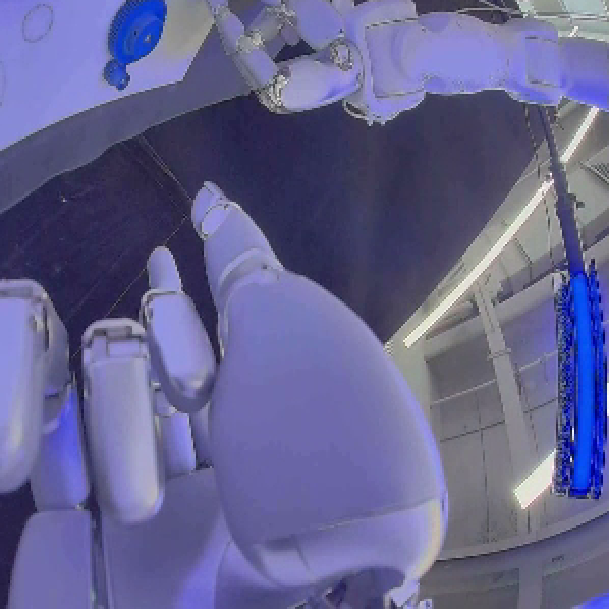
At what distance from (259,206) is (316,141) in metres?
0.283

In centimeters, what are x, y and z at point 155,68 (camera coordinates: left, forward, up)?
(16.4, 24.7, 22.9)

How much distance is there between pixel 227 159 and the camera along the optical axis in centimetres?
88.6

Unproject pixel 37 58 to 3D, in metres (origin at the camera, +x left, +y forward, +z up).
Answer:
(0.173, 0.098, 0.141)

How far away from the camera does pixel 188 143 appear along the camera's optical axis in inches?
33.36

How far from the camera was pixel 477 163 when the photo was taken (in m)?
0.863

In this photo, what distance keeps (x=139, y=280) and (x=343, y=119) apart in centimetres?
75.5

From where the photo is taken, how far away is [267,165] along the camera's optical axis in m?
0.899

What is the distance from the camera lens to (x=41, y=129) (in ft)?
0.474

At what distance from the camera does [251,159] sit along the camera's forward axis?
0.888 metres

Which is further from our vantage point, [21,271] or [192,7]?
[21,271]

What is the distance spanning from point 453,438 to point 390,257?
6.910 ft

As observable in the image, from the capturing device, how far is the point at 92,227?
619 mm

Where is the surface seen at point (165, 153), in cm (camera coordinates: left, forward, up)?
(49.3, 86.3, 45.3)

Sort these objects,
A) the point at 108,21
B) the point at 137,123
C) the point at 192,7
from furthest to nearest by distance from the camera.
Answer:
the point at 137,123 > the point at 192,7 > the point at 108,21

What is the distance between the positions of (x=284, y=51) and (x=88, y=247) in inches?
28.41

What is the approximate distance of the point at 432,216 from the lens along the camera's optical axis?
3.229ft

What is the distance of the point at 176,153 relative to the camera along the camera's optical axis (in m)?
0.866

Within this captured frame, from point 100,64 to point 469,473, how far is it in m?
2.916

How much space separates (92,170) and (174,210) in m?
0.309

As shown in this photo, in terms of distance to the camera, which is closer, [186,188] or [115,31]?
[115,31]

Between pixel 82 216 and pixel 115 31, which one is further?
pixel 82 216

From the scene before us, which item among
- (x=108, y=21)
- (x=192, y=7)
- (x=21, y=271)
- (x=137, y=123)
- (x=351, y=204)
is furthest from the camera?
(x=351, y=204)
